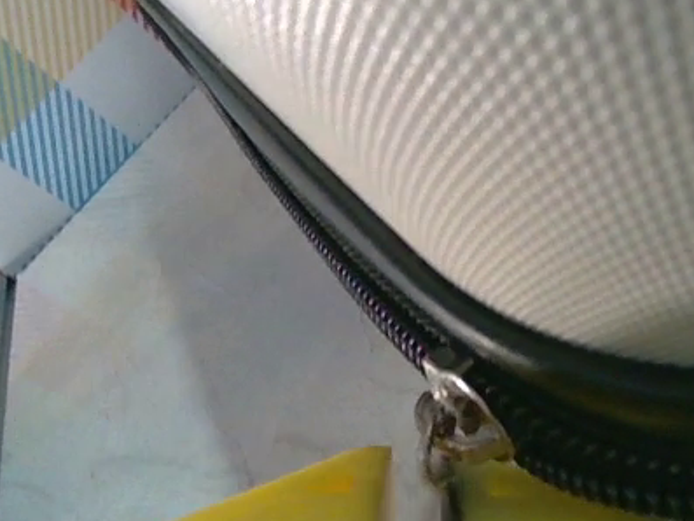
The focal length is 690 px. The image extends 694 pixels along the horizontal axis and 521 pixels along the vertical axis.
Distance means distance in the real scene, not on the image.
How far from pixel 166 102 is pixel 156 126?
26 mm

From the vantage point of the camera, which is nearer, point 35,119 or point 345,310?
point 345,310

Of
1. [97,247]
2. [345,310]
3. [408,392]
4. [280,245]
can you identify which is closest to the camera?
[408,392]

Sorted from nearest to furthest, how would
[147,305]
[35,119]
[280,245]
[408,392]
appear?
1. [408,392]
2. [280,245]
3. [147,305]
4. [35,119]

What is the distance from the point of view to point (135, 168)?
589 mm

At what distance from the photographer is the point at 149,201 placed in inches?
20.29

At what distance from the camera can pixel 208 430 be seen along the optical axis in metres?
0.300

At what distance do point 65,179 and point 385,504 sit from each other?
655 mm

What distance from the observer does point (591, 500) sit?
0.232 ft

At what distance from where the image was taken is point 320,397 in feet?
0.864

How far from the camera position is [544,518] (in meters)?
0.071

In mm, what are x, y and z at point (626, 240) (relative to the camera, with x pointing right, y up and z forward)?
(25, 2, 59)

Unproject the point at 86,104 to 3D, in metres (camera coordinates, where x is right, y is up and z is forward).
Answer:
(-0.237, 0.144, 0.645)

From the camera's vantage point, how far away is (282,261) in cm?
33.9

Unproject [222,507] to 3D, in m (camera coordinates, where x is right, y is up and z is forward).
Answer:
(-0.013, -0.026, 0.074)

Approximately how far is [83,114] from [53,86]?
0.112ft

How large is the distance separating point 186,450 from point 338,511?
24.5cm

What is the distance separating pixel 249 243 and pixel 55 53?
0.362 metres

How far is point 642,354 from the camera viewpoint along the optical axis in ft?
0.221

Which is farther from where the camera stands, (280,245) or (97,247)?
(97,247)

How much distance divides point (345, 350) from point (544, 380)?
199mm

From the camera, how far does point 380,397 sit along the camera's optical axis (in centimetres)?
24.2

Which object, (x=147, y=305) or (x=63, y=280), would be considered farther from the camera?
(x=63, y=280)
